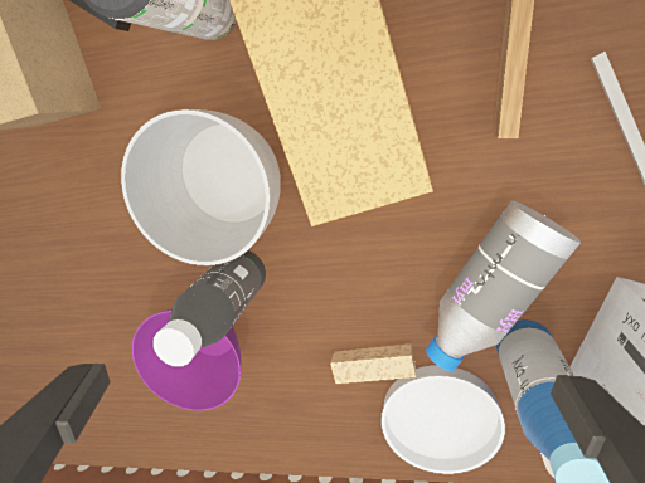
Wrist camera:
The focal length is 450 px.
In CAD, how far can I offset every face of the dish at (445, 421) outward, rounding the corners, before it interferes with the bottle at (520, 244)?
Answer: 2 centimeters
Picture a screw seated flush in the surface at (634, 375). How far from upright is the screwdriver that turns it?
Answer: 90°
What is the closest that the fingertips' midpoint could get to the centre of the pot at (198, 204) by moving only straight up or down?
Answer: 14 centimeters
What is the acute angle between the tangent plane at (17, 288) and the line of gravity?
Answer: 90°
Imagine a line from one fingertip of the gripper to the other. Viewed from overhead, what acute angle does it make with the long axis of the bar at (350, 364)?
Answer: 14°
